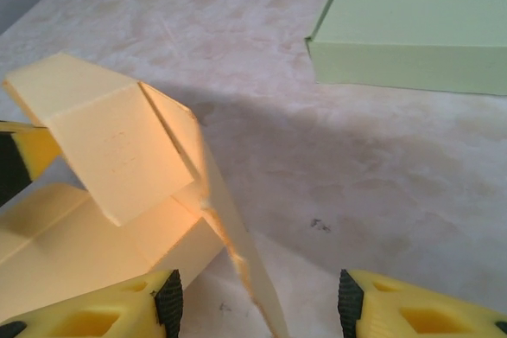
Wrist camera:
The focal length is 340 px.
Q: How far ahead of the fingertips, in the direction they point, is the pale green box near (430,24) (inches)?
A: 7.0 in
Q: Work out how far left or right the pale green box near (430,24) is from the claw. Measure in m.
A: Right by 0.117 m
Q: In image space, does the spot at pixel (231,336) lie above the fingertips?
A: No
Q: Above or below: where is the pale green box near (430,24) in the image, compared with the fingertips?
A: Above
